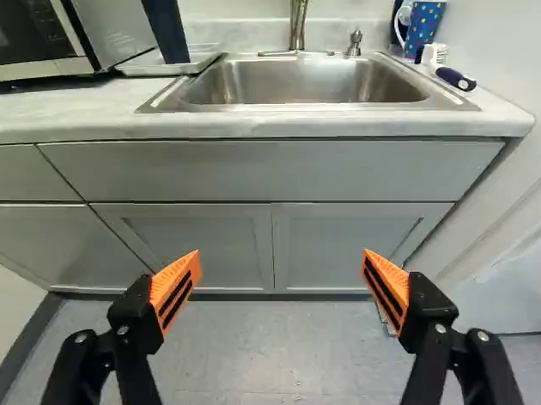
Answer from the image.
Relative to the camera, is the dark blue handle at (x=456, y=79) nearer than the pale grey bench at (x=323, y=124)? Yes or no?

no

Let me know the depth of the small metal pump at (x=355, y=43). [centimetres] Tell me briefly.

Looks like 70 cm.

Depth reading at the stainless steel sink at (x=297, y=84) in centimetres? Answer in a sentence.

That's 72 cm.

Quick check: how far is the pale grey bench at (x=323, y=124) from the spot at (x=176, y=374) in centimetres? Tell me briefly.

Around 100 cm.

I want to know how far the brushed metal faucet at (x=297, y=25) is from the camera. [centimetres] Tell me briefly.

Maybe 71 cm.

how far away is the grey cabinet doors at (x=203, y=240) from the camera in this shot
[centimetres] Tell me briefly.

Depth: 63 cm.

